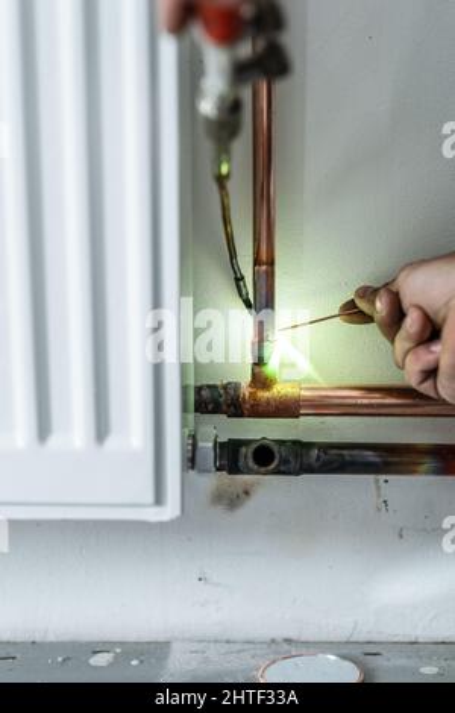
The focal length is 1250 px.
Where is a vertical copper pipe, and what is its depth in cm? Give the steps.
Position in the image: (263, 220)
Opposite edges: (257, 381), (263, 81)
Size in pixels = sqrt((263 - 257)**2 + (381 - 81)**2) = 300 px
Physical size ~ 22.0 cm
Depth = focal length * physical size / size in pixels = 1250 * 22.0 / 300 = 91.7 cm
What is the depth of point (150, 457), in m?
0.806
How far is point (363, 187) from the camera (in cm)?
95.8
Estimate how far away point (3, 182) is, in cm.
78.6
